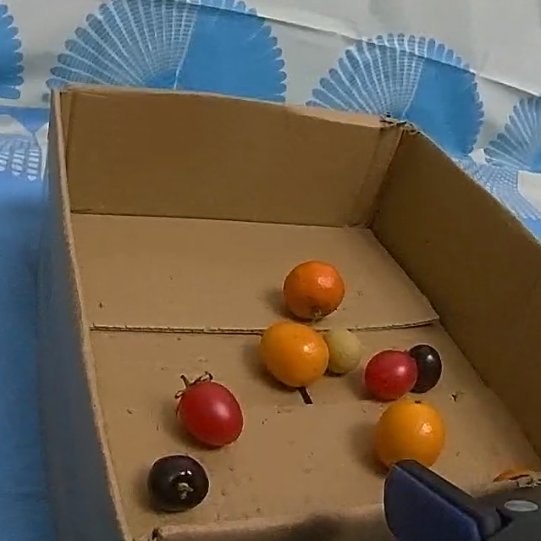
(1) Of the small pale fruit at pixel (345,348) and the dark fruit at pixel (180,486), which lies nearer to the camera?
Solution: The nearer one is the dark fruit.
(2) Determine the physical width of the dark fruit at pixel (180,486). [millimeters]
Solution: I'd estimate 27 millimeters.
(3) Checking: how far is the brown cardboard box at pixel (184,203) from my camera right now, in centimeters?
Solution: Maybe 48.9 centimeters.
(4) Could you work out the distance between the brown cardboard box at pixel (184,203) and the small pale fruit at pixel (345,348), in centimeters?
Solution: Close to 18.5 centimeters.
